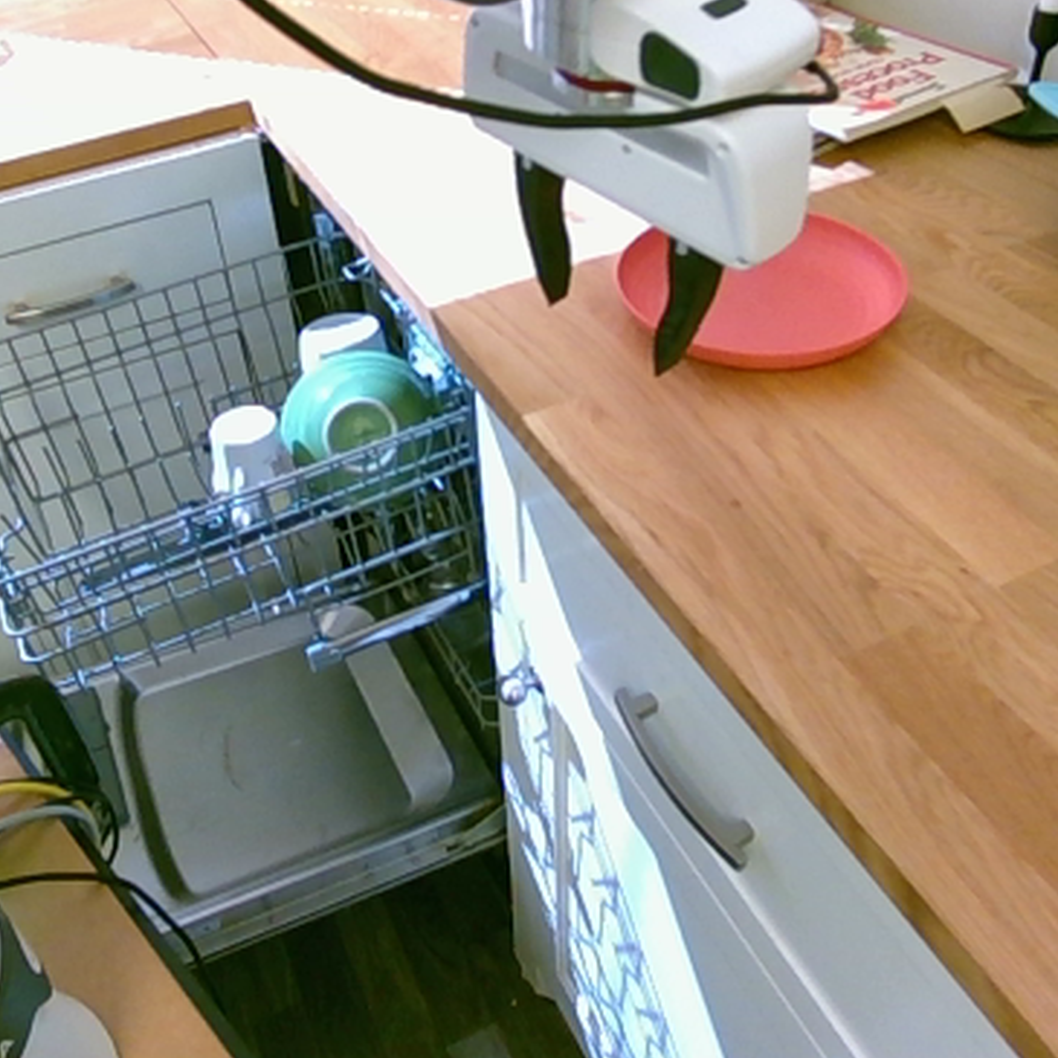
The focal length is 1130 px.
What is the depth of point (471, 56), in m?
0.590
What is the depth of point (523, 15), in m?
0.542
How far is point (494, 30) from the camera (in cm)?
56.3
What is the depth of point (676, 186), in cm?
51.4
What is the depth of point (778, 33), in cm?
45.4
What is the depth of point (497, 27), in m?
0.560
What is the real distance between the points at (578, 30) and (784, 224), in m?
0.124
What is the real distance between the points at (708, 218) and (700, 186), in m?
0.015
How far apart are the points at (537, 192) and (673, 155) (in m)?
0.121
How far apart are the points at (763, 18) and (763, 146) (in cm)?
5.0
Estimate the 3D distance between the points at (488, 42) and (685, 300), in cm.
16.5
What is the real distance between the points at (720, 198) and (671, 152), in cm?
3.2
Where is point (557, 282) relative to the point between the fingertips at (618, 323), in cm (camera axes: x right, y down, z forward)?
-3.3, -2.5, 1.3
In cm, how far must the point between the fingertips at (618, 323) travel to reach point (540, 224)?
7.1
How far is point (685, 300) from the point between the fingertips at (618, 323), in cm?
7.7
